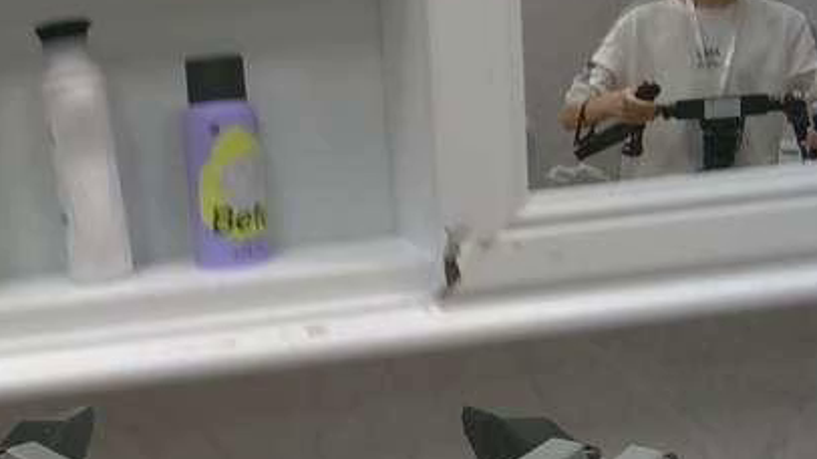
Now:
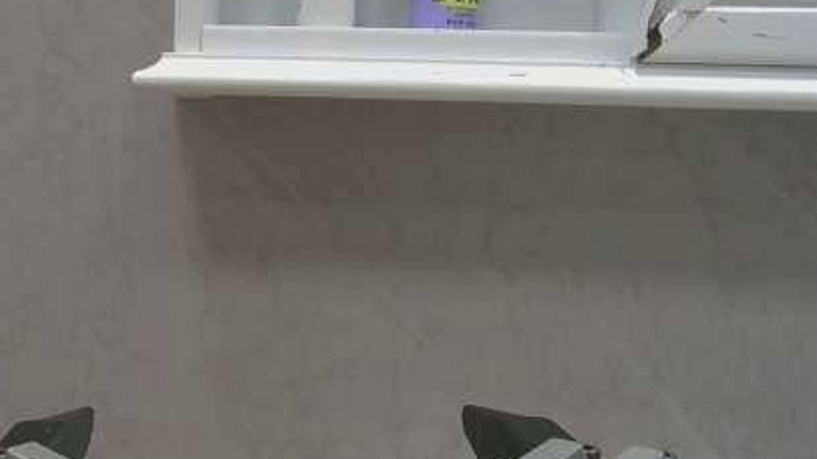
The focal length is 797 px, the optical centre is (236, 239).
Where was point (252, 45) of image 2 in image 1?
[14, 329]
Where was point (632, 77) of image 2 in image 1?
[437, 315]
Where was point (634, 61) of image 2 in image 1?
[437, 297]
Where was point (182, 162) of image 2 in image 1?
out of view
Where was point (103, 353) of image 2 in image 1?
out of view
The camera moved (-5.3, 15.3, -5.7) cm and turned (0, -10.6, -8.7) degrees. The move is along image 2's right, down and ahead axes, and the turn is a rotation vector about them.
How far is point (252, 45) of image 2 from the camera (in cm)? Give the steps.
In image 1: (14, 329)
Lens distortion: small
Without the rotation = (14, 329) rotated by (0, 10.6, 8.7) degrees = (156, 303)
Parallax in y = 303 - 45 = 258 px
Pixels from centre = 303 - 239 = 64 px
Depth = (focal length * move down - pixels from centre * move ahead) / parallax = (797 * 15.3 - 64 * (-5.7)) / 258 = (12194.1 - (-364.8)) / 258 = 12558.9 / 258 = 48.7 cm
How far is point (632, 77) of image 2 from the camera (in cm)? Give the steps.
In image 1: (437, 315)
Lens distortion: small
Without the rotation = (437, 315) rotated by (0, 10.6, 8.7) degrees = (588, 363)
Parallax in y = 363 - 77 = 286 px
Pixels from centre = 363 - 239 = 124 px
Depth = (focal length * move down - pixels from centre * move ahead) / parallax = (797 * 15.3 - 124 * (-5.7)) / 286 = (12194.1 - (-706.8)) / 286 = 12900.9 / 286 = 45.1 cm
